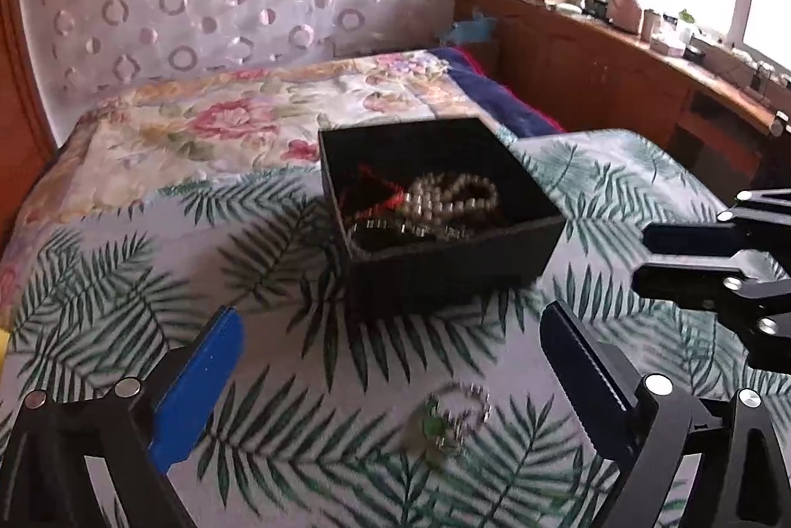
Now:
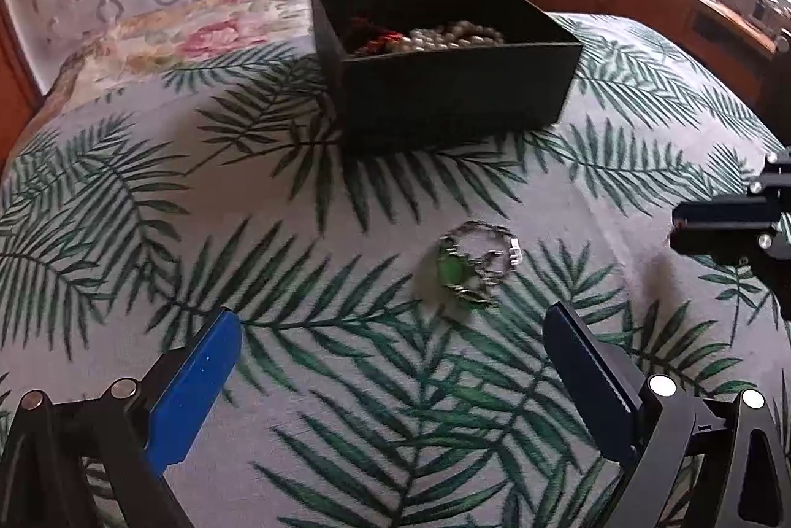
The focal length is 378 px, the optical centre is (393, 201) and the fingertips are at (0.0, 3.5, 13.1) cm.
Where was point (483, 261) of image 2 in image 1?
[460, 417]
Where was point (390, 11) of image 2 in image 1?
[393, 160]
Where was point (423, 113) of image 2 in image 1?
[418, 289]
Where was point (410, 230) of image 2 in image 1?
[401, 390]
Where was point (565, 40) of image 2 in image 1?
[550, 214]
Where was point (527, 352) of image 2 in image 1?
[488, 486]
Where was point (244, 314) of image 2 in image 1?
[266, 450]
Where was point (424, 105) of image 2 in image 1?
[419, 285]
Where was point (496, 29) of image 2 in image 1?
[491, 181]
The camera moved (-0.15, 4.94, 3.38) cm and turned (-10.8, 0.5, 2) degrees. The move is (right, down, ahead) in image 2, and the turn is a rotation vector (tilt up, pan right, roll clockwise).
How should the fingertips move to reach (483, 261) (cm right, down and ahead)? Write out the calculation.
In image 1: (460, 417)
Lens distortion: too large to triangulate
Depth by eye ≈ 15.0 cm
Right of the camera ≈ 3.7 cm
Down from the camera ≈ 2.5 cm
Offset = (right, down, depth) - fingertips = (3.7, 2.5, 15.0) - (0.0, 3.5, 13.1) = (3.7, -1.0, 1.9) cm
Between the fingers? no
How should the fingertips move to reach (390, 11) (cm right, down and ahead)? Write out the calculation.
In image 1: (393, 160)
Lens distortion: too large to triangulate
Depth by eye ≈ 24.3 cm
Right of the camera ≈ -0.2 cm
Down from the camera ≈ -13.4 cm
Offset = (right, down, depth) - fingertips = (-0.2, -13.4, 24.3) - (0.0, 3.5, 13.1) = (-0.2, -16.9, 11.2) cm
Between the fingers? no
